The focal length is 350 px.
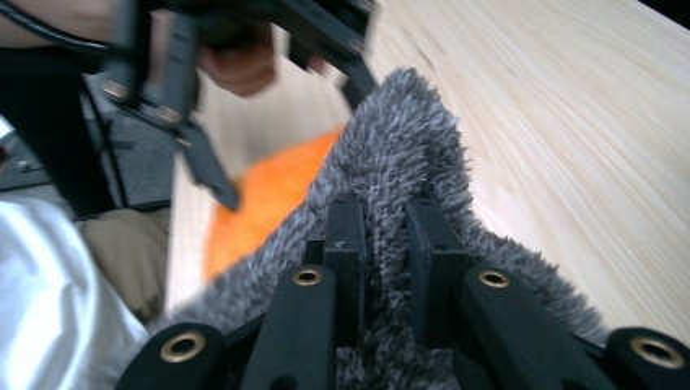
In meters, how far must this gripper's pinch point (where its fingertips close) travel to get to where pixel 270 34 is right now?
0.142

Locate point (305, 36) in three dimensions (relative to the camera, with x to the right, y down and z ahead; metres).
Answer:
(-0.018, -0.075, 0.164)

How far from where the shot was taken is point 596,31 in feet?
1.416

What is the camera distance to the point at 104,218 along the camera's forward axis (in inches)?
14.13

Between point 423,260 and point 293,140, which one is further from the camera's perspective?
point 293,140

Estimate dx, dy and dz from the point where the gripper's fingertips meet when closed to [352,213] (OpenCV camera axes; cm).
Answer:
(-0.7, -0.4, -2.7)

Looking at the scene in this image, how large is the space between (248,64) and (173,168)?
1.164 meters

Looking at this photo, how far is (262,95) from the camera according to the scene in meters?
0.354

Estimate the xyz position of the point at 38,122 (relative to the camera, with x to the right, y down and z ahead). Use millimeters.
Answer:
(-347, -84, 398)

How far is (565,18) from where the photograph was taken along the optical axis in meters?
0.453

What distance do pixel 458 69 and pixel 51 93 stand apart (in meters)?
0.438

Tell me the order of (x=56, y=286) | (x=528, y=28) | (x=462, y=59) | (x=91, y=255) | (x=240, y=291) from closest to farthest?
(x=240, y=291)
(x=56, y=286)
(x=91, y=255)
(x=462, y=59)
(x=528, y=28)

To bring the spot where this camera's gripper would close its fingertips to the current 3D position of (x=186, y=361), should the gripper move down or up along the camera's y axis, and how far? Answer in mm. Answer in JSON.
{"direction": "down", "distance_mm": 17}

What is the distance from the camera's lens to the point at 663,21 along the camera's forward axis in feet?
1.465

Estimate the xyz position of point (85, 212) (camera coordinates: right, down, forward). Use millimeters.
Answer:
(-385, 24, 521)

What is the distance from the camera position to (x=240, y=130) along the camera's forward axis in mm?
322

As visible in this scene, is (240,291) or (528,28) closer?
(240,291)

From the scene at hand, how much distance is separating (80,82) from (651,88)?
606 mm

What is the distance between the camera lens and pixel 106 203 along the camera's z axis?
0.524 meters

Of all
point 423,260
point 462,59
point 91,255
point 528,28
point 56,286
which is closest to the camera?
point 423,260

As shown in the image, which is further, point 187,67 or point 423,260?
point 187,67

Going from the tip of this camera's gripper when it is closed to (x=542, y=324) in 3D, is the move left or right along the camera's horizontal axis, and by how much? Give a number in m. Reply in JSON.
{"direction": "right", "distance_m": 0.023}

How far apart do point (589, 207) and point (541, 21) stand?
30.1 centimetres

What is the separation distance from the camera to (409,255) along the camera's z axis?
0.288 feet

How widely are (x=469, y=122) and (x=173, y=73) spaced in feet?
0.863

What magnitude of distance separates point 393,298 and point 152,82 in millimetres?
130

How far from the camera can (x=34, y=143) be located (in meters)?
0.422
